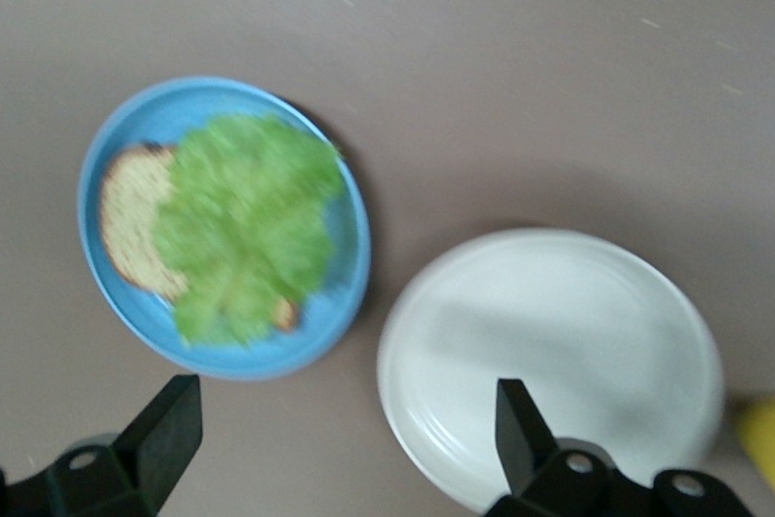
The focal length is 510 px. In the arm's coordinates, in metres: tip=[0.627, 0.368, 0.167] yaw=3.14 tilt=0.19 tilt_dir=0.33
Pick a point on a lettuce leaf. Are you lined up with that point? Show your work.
Lettuce leaf: at (246, 223)
Spot straight below the gripper: (413, 253)
Offset right in the image ≈ -0.097 m
Offset up in the image ≈ 0.025 m
Image right, in the arm's axes = (cos(yaw), sin(yaw)) = (cos(3.14), sin(3.14)) = (-1.000, 0.002)
Image up, in the arm's axes = (-sin(yaw), cos(yaw)) = (-0.002, -1.000)
Move = offset right × image right + offset up × image up = -0.097 × (-1.000, 0.002) + 0.025 × (-0.002, -1.000) = (0.097, -0.025) m
Goal = tip + move = (0.627, 0.368) + (0.097, -0.025) = (0.724, 0.343) m
Distance to move = √(0.097² + (-0.025)²) = 0.100 m
Lined up (within 0.02 m)? 0.100 ≥ 0.02, so no
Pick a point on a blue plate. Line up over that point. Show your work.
Blue plate: at (156, 317)
Spot straight below the gripper: (413, 253)
Offset right in the image ≈ -0.178 m
Offset up in the image ≈ -0.047 m
Image right, in the arm's axes = (cos(yaw), sin(yaw)) = (cos(3.14), sin(3.14)) = (-1.000, 0.002)
Image up, in the arm's axes = (-sin(yaw), cos(yaw)) = (-0.002, -1.000)
Move = offset right × image right + offset up × image up = -0.178 × (-1.000, 0.002) + (-0.047) × (-0.002, -1.000) = (0.178, 0.047) m
Goal = tip + move = (0.627, 0.368) + (0.178, 0.047) = (0.805, 0.415) m
Distance to move = √(0.178² + 0.047²) = 0.184 m
Lined up before moving (within 0.02 m)? 0.184 ≥ 0.02, so no
